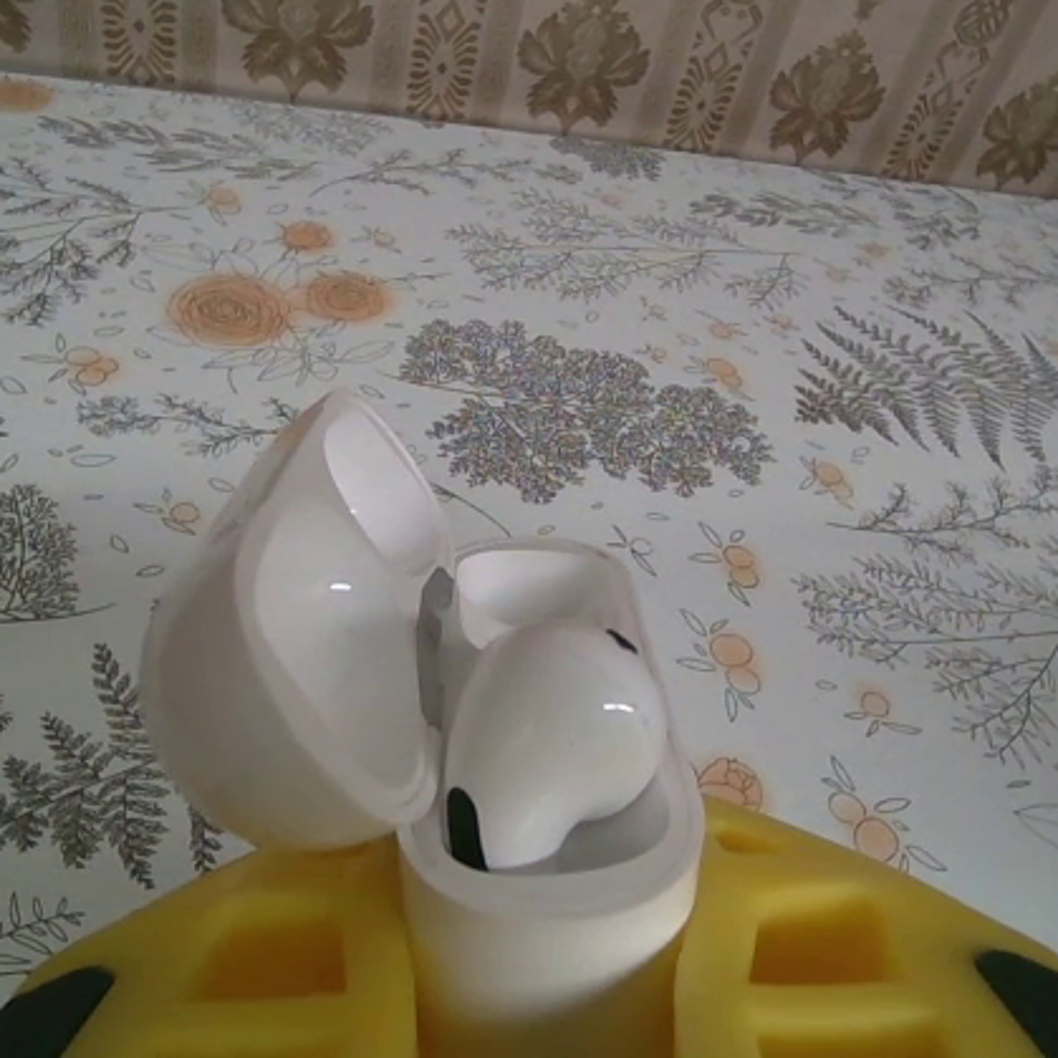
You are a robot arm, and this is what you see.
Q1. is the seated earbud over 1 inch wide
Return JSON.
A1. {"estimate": false}

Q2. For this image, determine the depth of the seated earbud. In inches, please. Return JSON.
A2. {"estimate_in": 2.5}

